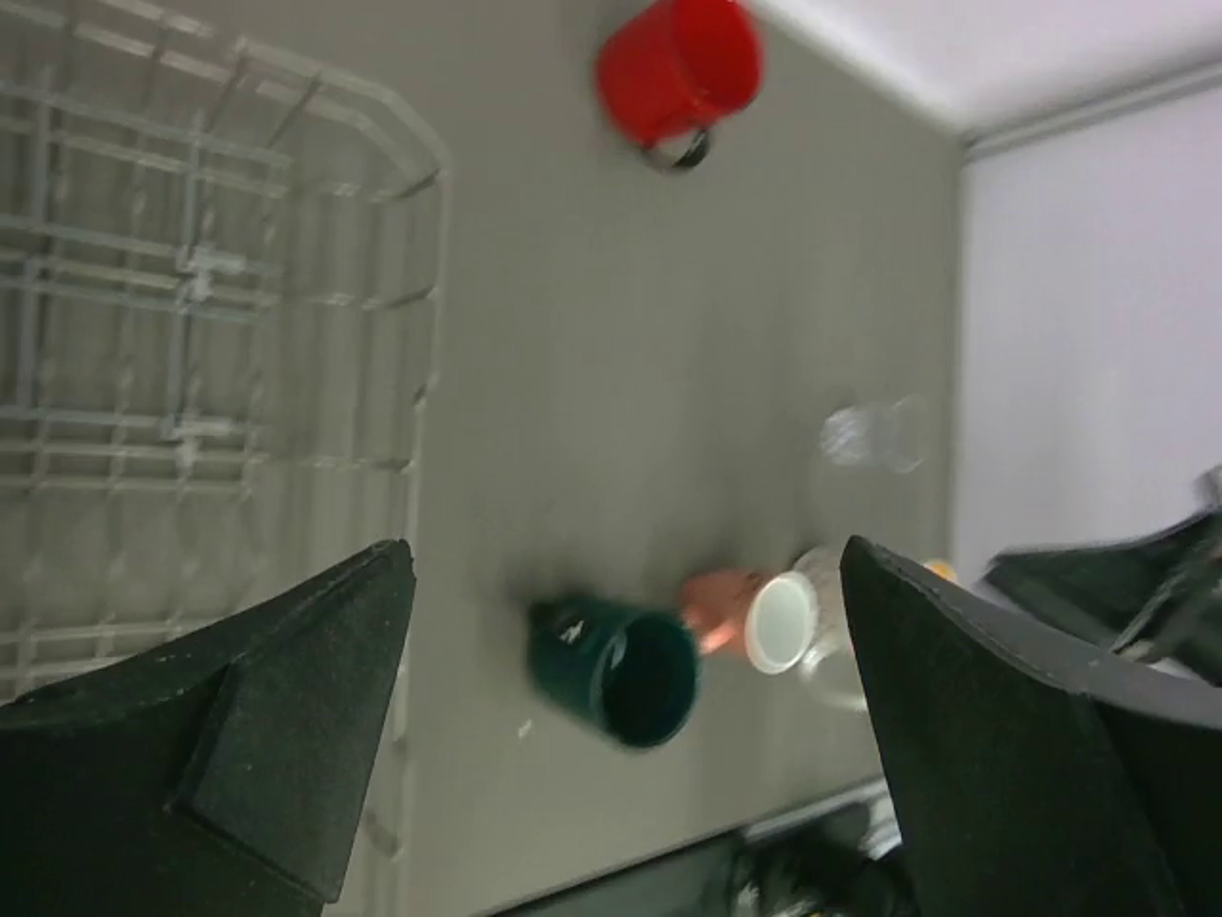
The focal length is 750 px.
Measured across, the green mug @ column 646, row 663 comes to 0.076 meters.
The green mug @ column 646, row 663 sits 0.515 meters from the camera.
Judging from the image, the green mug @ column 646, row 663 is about 0.114 meters long.
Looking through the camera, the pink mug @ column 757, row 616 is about 0.519 meters away.
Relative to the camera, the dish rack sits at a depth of 0.387 meters.
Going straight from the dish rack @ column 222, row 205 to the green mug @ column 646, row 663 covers 0.378 meters.
